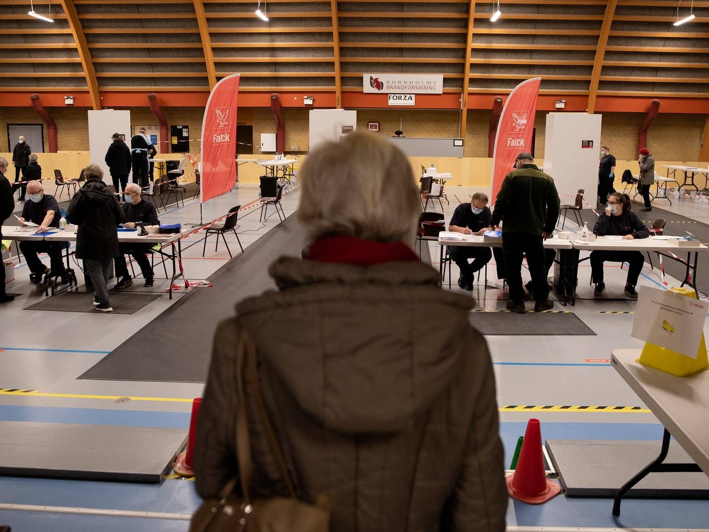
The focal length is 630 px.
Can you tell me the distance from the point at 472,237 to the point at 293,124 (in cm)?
1459

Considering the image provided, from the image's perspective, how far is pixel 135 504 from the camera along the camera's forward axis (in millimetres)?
3010

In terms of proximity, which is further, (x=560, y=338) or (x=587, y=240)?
(x=587, y=240)

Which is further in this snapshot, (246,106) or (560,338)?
(246,106)

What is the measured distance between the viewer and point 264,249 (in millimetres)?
9773

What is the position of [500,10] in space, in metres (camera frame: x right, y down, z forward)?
(4.05, -7.08, 17.38)

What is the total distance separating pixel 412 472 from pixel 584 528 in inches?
80.7

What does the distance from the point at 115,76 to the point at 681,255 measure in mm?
16576

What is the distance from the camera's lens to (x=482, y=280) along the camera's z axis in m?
8.01

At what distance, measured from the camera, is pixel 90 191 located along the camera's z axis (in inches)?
238

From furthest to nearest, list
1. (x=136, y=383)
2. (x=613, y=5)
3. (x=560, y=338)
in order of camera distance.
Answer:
(x=613, y=5) > (x=560, y=338) > (x=136, y=383)

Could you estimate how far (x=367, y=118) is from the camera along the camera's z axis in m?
20.3

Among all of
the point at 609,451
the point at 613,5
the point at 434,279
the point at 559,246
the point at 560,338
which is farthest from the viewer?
the point at 613,5

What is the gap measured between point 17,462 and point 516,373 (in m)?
3.47

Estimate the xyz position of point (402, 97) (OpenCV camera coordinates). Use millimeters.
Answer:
(1463, -5073, 18938)

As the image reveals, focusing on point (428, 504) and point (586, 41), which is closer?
point (428, 504)

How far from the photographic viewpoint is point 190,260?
352 inches

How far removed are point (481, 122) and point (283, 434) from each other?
65.8 feet

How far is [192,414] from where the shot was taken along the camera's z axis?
3.18 metres

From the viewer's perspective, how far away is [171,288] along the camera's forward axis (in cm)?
700

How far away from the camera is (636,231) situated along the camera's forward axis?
728 cm

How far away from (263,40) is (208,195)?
10.4 meters

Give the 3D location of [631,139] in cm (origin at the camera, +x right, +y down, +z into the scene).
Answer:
(880, -403, 1995)
